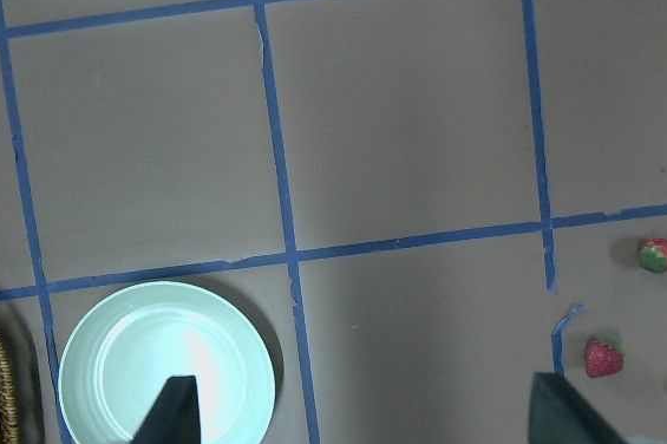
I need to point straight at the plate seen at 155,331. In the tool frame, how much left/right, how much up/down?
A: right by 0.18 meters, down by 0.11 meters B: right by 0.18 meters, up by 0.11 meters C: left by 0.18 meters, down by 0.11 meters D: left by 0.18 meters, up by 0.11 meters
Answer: C
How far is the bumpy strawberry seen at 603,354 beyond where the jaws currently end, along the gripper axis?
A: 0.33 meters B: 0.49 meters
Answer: A
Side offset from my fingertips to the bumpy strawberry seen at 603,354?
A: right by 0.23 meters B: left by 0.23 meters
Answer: A
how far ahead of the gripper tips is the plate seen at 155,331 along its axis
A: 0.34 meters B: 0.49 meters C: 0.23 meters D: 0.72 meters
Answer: A
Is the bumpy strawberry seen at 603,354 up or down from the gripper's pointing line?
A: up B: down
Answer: B
